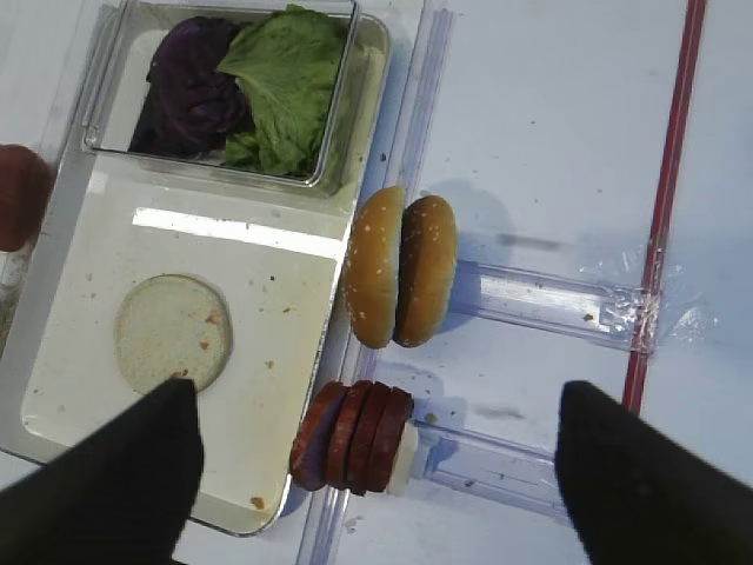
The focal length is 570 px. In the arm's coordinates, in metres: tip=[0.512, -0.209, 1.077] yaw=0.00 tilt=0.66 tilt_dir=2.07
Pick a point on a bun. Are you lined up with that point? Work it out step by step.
Bun: at (430, 232)
Spot straight below the gripper: (522, 392)
Gap right in the image ≈ -0.036 m
Gap up in the image ≈ 0.087 m
Image right, in the arm's axes = (cos(yaw), sin(yaw)) = (cos(0.00), sin(0.00)) = (1.000, 0.000)
Image up, in the arm's axes = (-sin(yaw), cos(yaw)) = (0.000, 1.000)
Move = gap right * image right + gap up * image up = -0.036 * (1.000, 0.000) + 0.087 * (0.000, 1.000) = (-0.036, 0.087) m
New position = tip + move = (0.512, -0.209) + (-0.036, 0.087) = (0.476, -0.122) m
Length of the move = sqrt((-0.036)^2 + 0.087^2) = 0.094 m
Lined up (within 0.02 m)? 0.094 >= 0.02, so no
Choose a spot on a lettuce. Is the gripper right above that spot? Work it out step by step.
Lettuce: at (284, 59)
Spot straight below the gripper: (522, 392)
Gap right in the image ≈ -0.154 m
Gap up in the image ≈ 0.236 m
Image right, in the arm's axes = (cos(yaw), sin(yaw)) = (cos(0.00), sin(0.00)) = (1.000, 0.000)
Image up, in the arm's axes = (-sin(yaw), cos(yaw)) = (0.000, 1.000)
Move = gap right * image right + gap up * image up = -0.154 * (1.000, 0.000) + 0.236 * (0.000, 1.000) = (-0.154, 0.236) m
New position = tip + move = (0.512, -0.209) + (-0.154, 0.236) = (0.358, 0.027) m
Length of the move = sqrt((-0.154)^2 + 0.236^2) = 0.282 m
Lined up (within 0.02 m)? 0.282 >= 0.02, so no
